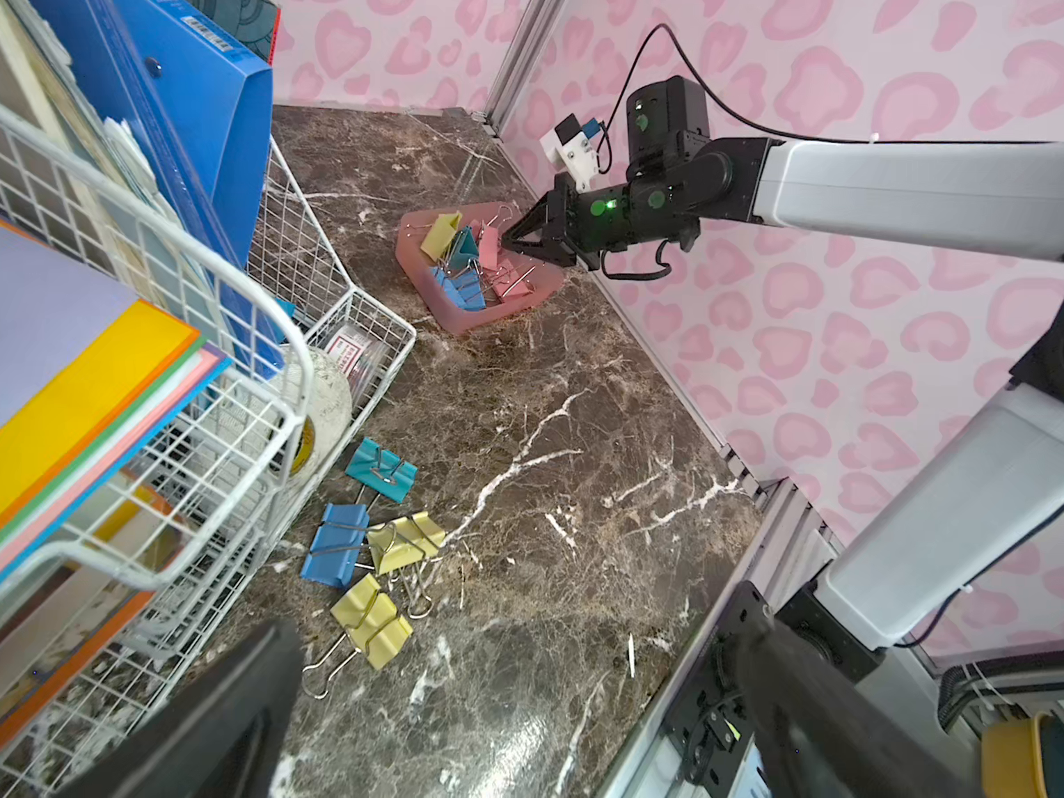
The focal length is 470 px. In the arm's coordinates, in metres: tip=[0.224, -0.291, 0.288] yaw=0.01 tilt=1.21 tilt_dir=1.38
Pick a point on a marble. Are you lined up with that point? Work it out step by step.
Marble: pixel (583, 494)
Where the gripper would land, going straight down: (307, 743)
Error right in the image ≈ 0.214 m
Error up in the image ≈ 0.199 m
Image right, in the arm's axes = (cos(yaw), sin(yaw)) = (cos(0.01), sin(0.01)) = (1.000, 0.010)
Image up, in the arm's axes = (-sin(yaw), cos(yaw)) = (-0.010, 1.000)
Move = error right * image right + error up * image up = 0.214 * (1.000, 0.010) + 0.199 * (-0.010, 1.000) = (0.212, 0.201) m
New position = tip + move = (0.224, -0.291) + (0.212, 0.201) = (0.436, -0.090) m
Distance to move = sqrt(0.212^2 + 0.201^2) = 0.292 m
Lined up (within 0.02 m)? 0.292 >= 0.02, so no
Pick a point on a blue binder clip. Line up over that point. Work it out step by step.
Blue binder clip: pixel (337, 544)
Where the gripper would land, going straight down: (307, 743)
Error right in the image ≈ -0.012 m (as if seen from straight overhead; perspective puts the point's pixel right of the landing spot)
Error up in the image ≈ 0.105 m
Image right, in the arm's axes = (cos(yaw), sin(yaw)) = (cos(0.01), sin(0.01)) = (1.000, 0.010)
Image up, in the arm's axes = (-sin(yaw), cos(yaw)) = (-0.010, 1.000)
Move = error right * image right + error up * image up = -0.012 * (1.000, 0.010) + 0.105 * (-0.010, 1.000) = (-0.013, 0.105) m
New position = tip + move = (0.224, -0.291) + (-0.013, 0.105) = (0.211, -0.186) m
Distance to move = sqrt((-0.013)^2 + 0.105^2) = 0.106 m
Lined up to begin with (within 0.02 m)? 0.106 >= 0.02, so no
